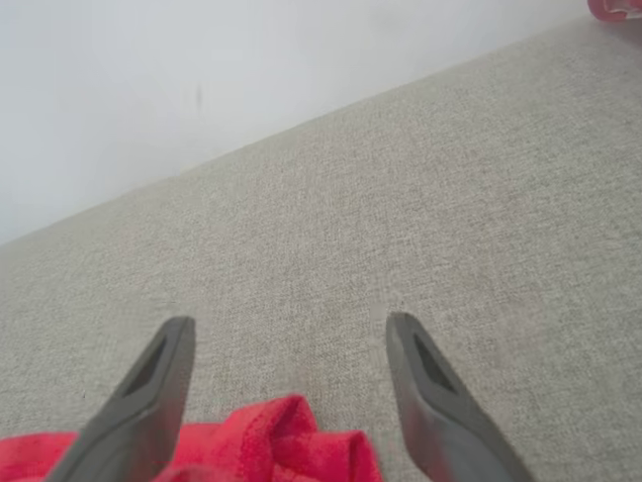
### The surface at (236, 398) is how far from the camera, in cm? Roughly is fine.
16 cm from the camera.

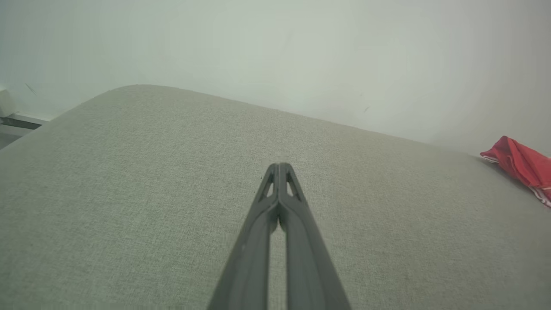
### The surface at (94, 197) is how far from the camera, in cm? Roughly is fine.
20 cm from the camera.

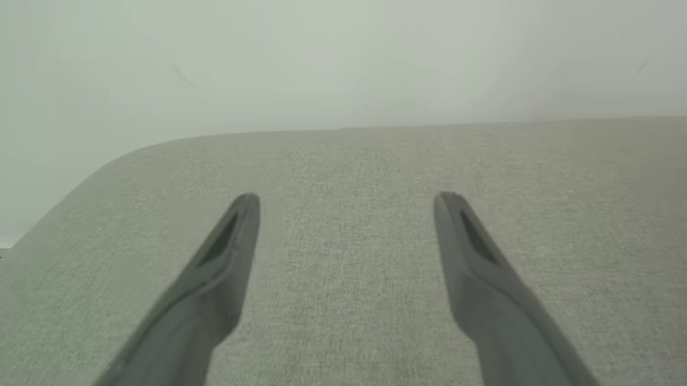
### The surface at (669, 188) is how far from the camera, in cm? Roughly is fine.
28 cm from the camera.

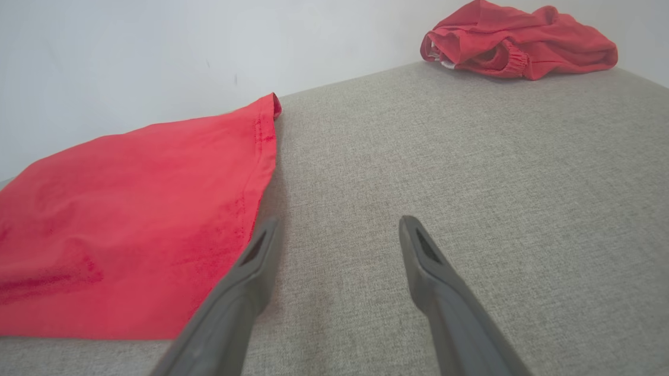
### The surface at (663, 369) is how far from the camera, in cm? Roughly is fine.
9 cm from the camera.

